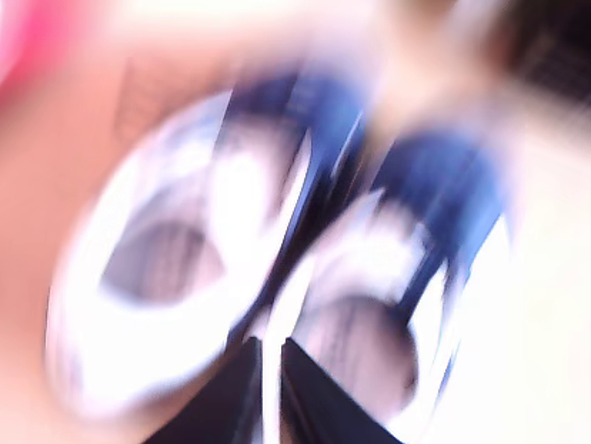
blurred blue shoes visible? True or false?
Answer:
True
